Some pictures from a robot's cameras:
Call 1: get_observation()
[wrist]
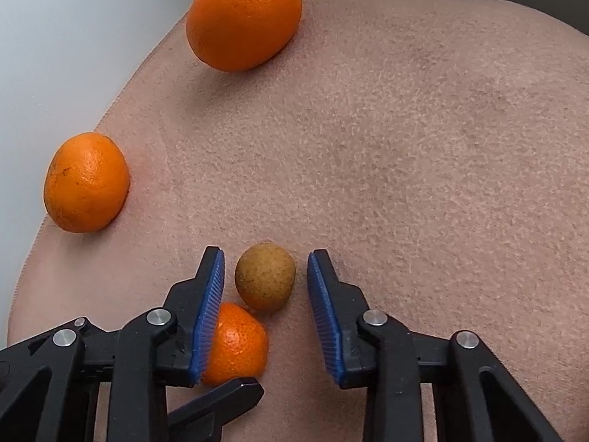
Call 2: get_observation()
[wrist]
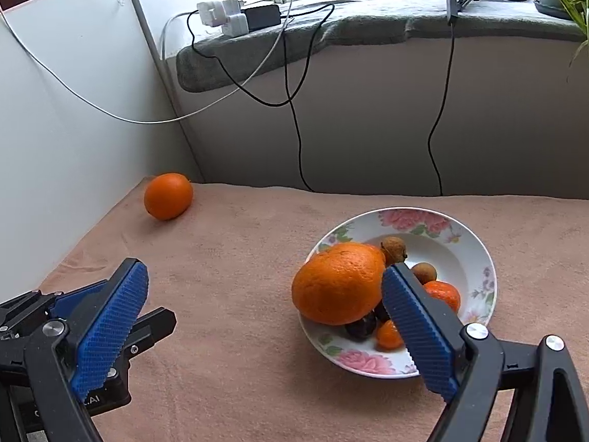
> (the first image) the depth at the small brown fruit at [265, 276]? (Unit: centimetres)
11.3 cm
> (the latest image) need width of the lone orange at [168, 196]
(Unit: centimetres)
7.4 cm
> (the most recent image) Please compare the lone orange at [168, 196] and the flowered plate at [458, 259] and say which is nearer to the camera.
the flowered plate
